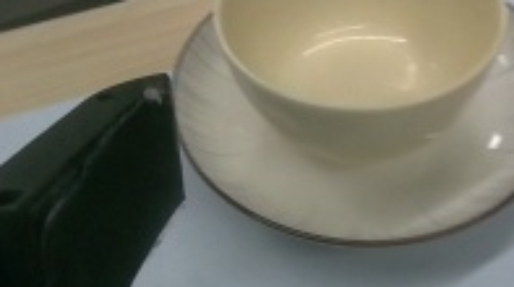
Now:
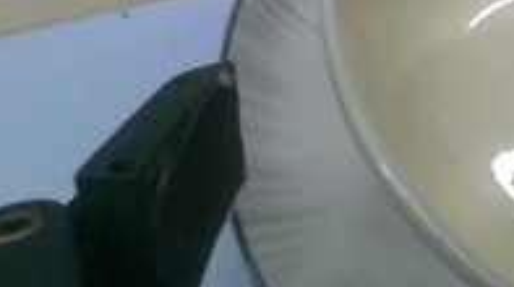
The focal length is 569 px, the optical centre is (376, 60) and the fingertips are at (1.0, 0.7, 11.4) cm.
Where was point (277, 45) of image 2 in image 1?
[202, 83]
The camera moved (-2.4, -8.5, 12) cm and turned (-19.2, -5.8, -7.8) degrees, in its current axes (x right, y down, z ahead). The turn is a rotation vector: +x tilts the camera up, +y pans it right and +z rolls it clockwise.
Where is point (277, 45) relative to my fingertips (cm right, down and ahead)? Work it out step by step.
In image 1: (202, 83)
Lens distortion: small
Without the rotation = (202, 83) rotated by (19.2, 5.8, 7.8) degrees = (268, -131)
Disparity in y = -131 - 45 = -176 px
Pixels from centre = -131 - 60 = -191 px
Depth = (focal length * move down - pixels from centre * move ahead) / disparity = (569 * (-8.5) - (-191) * 12) / (-176) = (-4836.5 - (-2292)) / (-176) = -2544.5 / (-176) = 14.5 cm
Right of the camera = (x - centre x) * depth / focal length = (277 - 376) * 14.5 / 569 = -2.5 cm
Down from the camera = (y - centre y) * depth / focal length = (45 - 60) * 14.5 / 569 = -0.4 cm
Offset = (right, down, depth) - fingertips = (-2.5, -0.4, 14.5) - (1.0, 0.7, 11.4) = (-3.5, -1.1, 3.1) cm
Between the fingers? no
